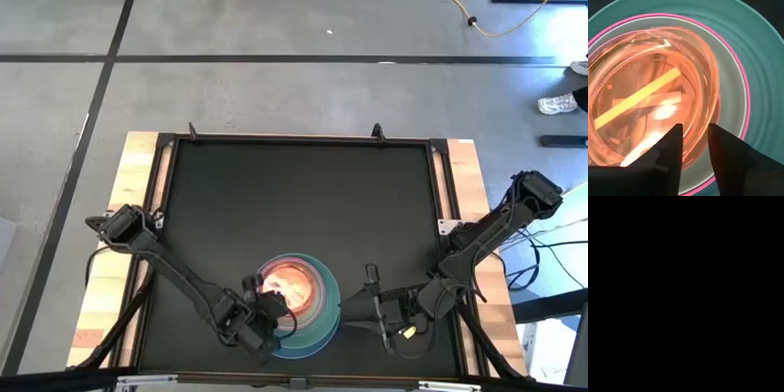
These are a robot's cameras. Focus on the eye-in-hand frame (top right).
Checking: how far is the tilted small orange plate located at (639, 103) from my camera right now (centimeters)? Roughly 18.6 centimeters.
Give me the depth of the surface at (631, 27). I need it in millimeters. The camera is 195 millimeters from the surface at (631, 27).
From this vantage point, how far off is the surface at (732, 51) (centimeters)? The camera is 18.6 centimeters from the surface at (732, 51).
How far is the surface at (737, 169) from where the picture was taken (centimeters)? 6.4 centimeters, roughly.
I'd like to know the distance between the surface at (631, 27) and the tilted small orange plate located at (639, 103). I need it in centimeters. About 8.6 centimeters apart.
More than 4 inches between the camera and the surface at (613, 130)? Yes.
